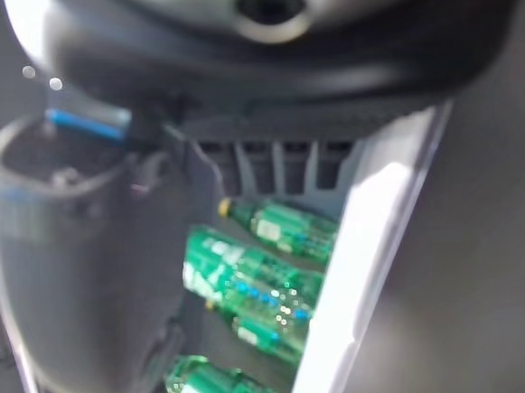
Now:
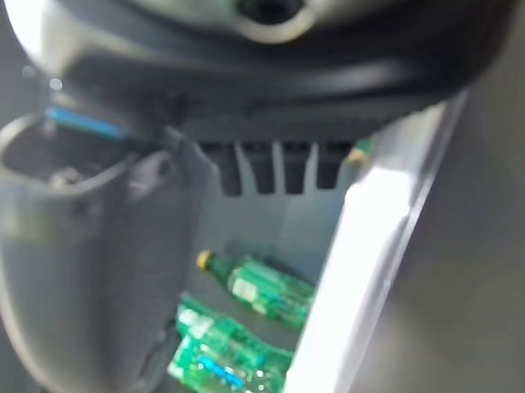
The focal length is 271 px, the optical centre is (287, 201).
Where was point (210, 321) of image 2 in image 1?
[241, 250]
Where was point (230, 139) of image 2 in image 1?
on the gripper
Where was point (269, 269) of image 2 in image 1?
[291, 209]
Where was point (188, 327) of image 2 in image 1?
[220, 256]
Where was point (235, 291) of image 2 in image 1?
[259, 232]
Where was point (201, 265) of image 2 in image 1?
[223, 212]
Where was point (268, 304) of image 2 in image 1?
[293, 242]
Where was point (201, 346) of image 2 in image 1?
[235, 273]
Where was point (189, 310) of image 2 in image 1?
[219, 242]
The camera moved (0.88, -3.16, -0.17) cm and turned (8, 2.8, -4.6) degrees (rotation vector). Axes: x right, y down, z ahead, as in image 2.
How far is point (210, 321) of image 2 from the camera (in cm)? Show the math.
Match in image 1: (241, 250)
Lens distortion: small
Without the rotation = (241, 250) rotated by (-8, -2.8, 4.6) degrees = (220, 286)
Shift in y = 286 − 321 = -35 px
Pixels from centre = 286 − 201 = 85 px
Depth = (focal length × move down − pixels from centre × move ahead) / shift = (271 × (-3.16) − 85 × (-0.17)) / (-35) = (-856.36 − (-14.45)) / (-35) = -841.91 / (-35) = 24.1 cm
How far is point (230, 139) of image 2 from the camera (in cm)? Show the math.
Match in image 1: it moves with the camera, so can't triangulate
Depth by eye ≈ 8.8 cm
